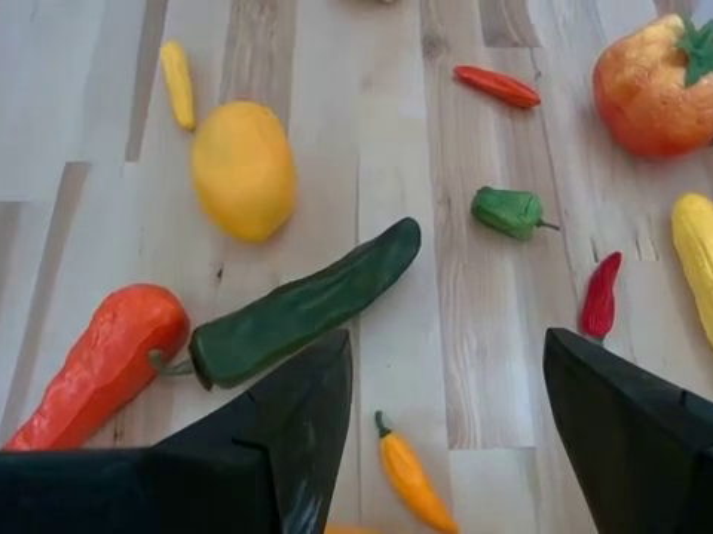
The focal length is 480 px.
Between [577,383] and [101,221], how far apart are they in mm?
283

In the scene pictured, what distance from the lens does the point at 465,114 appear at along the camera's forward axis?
30.8cm

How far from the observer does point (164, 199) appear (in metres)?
0.296

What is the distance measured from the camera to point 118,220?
0.959ft

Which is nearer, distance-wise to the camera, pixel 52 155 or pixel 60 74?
pixel 52 155

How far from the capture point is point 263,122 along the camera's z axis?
0.254 metres

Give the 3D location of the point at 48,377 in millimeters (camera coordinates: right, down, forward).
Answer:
(-156, 56, 261)

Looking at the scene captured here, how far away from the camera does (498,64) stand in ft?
1.056

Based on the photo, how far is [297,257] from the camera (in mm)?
278

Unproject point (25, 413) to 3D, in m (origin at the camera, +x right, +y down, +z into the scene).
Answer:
(-0.163, 0.073, 0.255)

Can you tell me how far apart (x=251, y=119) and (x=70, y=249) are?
130 millimetres

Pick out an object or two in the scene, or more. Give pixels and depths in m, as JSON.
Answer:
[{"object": "small orange chili", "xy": [413, 478], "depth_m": 0.220}, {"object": "dark green cucumber", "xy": [300, 303], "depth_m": 0.236}, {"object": "red chili", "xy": [602, 297], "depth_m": 0.248}]

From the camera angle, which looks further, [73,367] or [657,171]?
[657,171]

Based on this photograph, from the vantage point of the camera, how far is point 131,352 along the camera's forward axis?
0.757 ft

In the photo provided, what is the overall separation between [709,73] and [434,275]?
0.180 m

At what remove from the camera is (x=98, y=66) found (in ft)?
1.102

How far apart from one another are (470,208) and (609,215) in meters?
0.084
